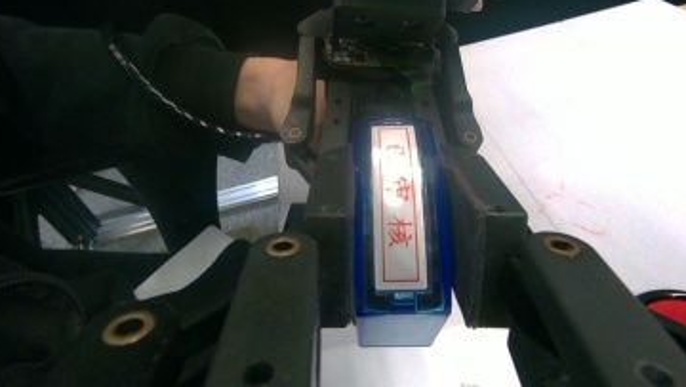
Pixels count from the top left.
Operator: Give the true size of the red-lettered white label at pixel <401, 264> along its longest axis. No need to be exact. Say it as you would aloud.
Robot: Four centimetres.
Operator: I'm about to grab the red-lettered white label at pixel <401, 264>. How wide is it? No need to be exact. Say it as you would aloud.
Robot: One centimetre.
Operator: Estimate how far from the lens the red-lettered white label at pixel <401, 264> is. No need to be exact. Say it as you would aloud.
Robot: Eight centimetres.
